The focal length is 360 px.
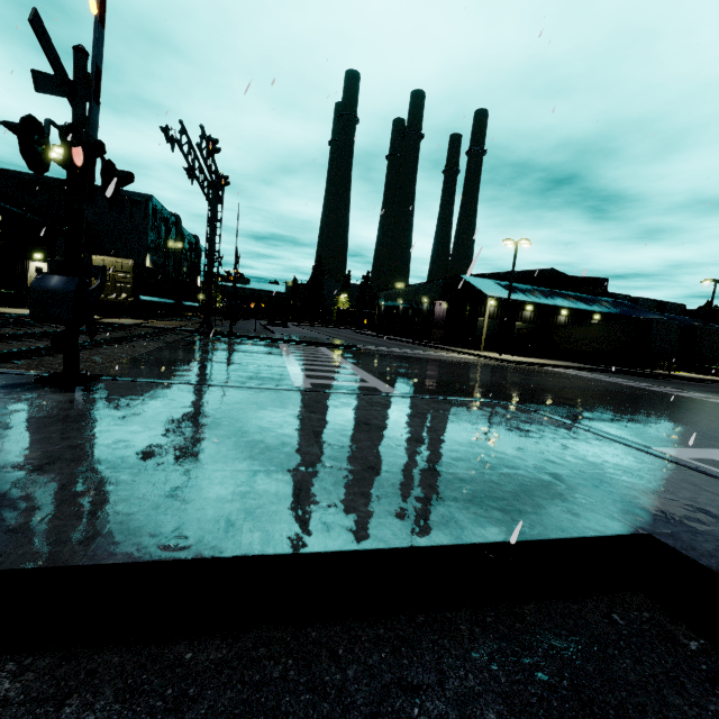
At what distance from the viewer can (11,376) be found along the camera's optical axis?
229 inches

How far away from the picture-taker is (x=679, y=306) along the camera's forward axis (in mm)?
60094

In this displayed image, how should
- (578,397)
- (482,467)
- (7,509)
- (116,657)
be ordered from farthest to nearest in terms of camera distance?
(578,397), (482,467), (7,509), (116,657)

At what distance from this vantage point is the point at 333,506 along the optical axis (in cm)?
288

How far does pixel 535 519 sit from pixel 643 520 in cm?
109

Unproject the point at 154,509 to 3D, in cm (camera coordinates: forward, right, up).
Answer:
(256, -146, -107)

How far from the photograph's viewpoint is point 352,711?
181 centimetres

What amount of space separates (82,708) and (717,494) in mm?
5840

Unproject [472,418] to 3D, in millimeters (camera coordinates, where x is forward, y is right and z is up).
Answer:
(6473, 2033, -1062)

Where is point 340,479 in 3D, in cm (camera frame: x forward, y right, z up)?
(339, -17, -113)

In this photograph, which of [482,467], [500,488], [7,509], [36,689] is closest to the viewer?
[36,689]

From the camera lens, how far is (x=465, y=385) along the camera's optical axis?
40.8 ft

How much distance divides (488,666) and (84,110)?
8.35 meters

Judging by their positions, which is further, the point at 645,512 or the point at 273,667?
the point at 645,512

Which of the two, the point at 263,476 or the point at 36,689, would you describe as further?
the point at 263,476

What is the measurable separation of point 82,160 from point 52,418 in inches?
151

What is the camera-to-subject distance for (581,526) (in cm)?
300

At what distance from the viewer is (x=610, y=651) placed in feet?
7.70

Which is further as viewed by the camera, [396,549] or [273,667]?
[396,549]

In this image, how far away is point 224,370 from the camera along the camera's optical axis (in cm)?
1022

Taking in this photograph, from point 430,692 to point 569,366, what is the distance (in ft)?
99.9

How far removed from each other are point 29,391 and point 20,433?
1.96 metres

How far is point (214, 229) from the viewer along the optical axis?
71.1 feet
